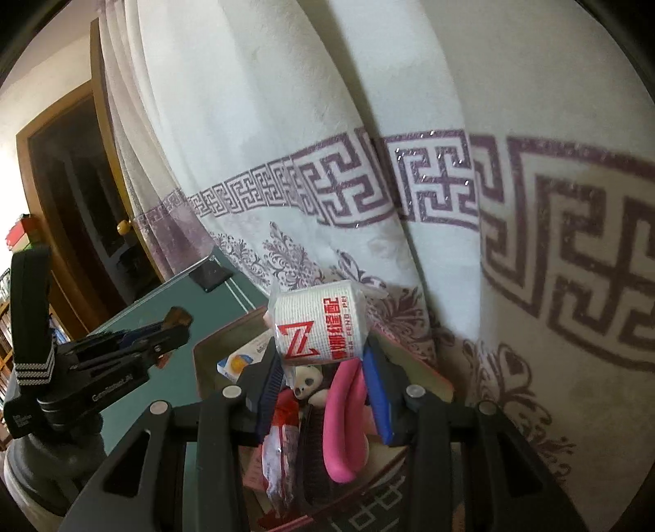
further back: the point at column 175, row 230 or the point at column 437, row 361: The point at column 175, row 230
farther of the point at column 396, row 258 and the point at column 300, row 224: The point at column 300, row 224
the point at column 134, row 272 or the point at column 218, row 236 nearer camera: The point at column 218, row 236
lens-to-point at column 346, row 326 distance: 11 cm
